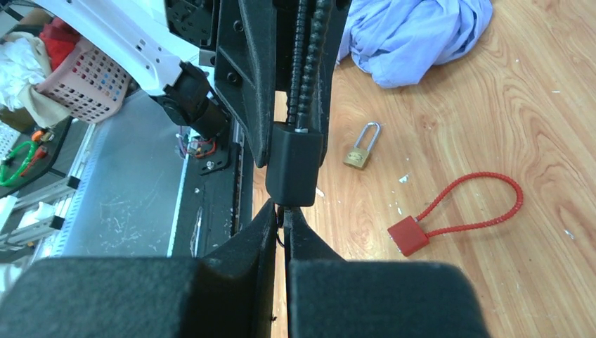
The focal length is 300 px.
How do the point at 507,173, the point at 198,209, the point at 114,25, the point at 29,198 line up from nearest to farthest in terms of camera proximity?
1. the point at 507,173
2. the point at 114,25
3. the point at 198,209
4. the point at 29,198

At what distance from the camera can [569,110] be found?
12.69 inches

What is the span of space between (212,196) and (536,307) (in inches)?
17.42

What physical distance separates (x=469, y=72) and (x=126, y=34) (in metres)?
0.463

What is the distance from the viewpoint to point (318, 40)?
10.8cm

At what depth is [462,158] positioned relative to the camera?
35.2cm

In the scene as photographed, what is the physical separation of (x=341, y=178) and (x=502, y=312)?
22.3 centimetres

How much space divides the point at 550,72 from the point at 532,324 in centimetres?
27.9

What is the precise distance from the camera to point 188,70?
482 millimetres

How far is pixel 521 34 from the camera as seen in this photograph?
39.2cm

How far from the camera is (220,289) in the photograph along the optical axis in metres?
0.045

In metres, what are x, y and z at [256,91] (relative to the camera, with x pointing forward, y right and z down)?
(0.142, -0.018, -0.035)

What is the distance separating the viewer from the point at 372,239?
0.357 meters

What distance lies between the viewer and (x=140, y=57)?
0.420 meters

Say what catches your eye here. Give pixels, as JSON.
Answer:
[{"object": "small key", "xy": [281, 220]}]

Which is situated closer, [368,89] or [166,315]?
[166,315]

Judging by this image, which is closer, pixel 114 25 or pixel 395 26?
pixel 114 25

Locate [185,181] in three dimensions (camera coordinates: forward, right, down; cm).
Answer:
(57.3, -20.8, 2.7)
